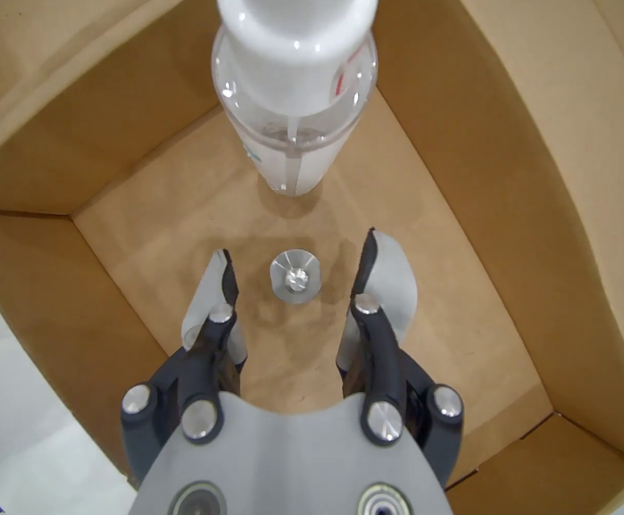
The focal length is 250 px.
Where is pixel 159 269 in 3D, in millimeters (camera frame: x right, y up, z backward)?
(-96, -8, -150)

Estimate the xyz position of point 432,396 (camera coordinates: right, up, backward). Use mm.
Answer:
(34, -39, -70)

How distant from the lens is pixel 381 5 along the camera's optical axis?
106mm

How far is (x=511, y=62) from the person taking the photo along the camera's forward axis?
0.086 meters

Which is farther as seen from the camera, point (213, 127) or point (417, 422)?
point (213, 127)

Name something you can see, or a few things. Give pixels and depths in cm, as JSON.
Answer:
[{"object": "white cap", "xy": [296, 62], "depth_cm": 3.9}]

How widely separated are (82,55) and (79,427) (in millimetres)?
228

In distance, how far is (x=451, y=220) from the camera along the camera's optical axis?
6.24 inches

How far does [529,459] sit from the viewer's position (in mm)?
165

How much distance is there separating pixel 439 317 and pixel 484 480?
0.131 m

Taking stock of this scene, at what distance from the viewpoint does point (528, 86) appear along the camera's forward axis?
8.8 centimetres

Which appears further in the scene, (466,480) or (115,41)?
(466,480)

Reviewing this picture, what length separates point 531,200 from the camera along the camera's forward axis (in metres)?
0.108

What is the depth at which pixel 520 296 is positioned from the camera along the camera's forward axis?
0.148 metres

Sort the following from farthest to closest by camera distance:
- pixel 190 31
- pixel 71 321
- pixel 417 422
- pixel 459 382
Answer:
pixel 459 382, pixel 71 321, pixel 190 31, pixel 417 422

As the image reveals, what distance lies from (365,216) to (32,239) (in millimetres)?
182

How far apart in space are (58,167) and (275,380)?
0.168 metres

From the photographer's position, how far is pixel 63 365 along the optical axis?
0.096 m
